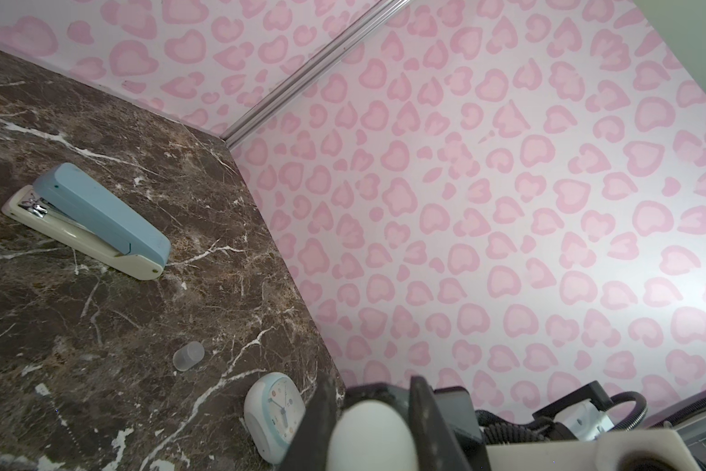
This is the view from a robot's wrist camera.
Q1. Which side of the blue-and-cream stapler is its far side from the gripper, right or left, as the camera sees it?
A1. left

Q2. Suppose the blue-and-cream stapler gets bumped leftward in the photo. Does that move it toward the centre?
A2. no

